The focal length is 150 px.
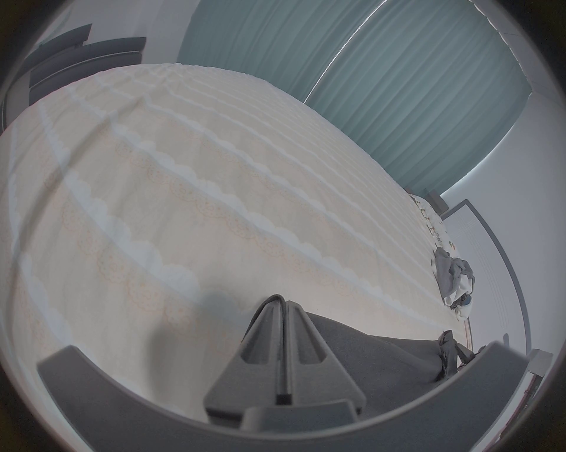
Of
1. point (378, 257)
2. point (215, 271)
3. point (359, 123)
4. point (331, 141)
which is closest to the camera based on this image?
point (215, 271)

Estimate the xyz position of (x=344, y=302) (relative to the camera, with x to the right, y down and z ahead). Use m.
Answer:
(0.061, 0.076, 0.135)

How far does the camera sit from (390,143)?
3.697 ft

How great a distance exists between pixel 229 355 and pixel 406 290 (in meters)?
0.298

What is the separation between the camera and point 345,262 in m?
0.167

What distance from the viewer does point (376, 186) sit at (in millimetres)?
459

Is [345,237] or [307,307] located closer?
[307,307]

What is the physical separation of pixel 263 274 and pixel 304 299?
0.040 meters

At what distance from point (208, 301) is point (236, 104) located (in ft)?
1.235

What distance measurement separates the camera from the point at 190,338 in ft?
0.218

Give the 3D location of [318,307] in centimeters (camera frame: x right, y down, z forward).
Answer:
(3.0, 6.9, 11.9)

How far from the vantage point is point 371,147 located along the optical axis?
1209 mm

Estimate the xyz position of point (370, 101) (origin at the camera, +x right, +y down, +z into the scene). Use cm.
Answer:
(75.3, -106.4, 96.4)

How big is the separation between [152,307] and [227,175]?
0.429 ft

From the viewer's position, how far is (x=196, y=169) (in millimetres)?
132

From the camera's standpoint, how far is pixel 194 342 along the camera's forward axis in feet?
0.217

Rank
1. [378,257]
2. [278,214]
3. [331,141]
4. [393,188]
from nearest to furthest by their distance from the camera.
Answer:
[278,214], [378,257], [331,141], [393,188]

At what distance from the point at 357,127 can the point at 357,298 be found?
1500mm

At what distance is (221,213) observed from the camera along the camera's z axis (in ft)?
0.398

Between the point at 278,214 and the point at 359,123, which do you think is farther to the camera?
the point at 359,123

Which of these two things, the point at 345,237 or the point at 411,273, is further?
the point at 411,273

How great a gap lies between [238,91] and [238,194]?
0.422 meters

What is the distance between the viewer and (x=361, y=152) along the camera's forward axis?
0.744 metres
